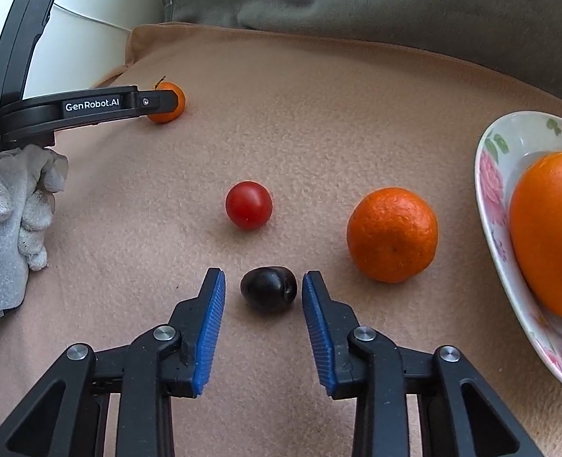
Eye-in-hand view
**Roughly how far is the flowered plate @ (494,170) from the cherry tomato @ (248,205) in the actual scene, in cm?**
About 13.2 centimeters

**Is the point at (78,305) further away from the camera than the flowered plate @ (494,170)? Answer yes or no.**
Yes

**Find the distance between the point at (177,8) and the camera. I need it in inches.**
About 11.4 inches

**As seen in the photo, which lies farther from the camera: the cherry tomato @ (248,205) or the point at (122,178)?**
The point at (122,178)

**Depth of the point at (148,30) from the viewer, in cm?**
About 28.9 centimeters

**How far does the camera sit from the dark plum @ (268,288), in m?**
About 0.119 meters

